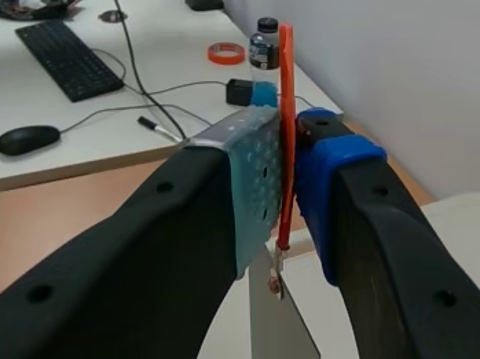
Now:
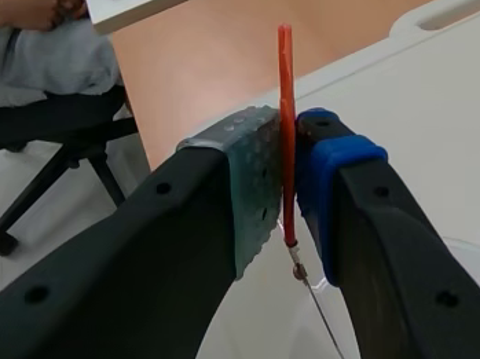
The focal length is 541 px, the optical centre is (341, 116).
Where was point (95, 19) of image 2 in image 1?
out of view
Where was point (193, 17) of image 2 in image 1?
[76, 193]
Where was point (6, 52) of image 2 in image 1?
out of view
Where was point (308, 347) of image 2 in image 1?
out of view
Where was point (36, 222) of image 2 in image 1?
out of view
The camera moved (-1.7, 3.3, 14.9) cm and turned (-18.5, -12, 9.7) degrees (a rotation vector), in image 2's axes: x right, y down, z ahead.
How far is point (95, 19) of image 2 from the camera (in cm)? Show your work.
Match in image 1: out of view, so can't triangulate
Depth by eye ≈ 81.7 cm
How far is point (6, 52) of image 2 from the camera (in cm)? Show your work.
Match in image 1: out of view, so can't triangulate
Depth by eye ≈ 96.0 cm
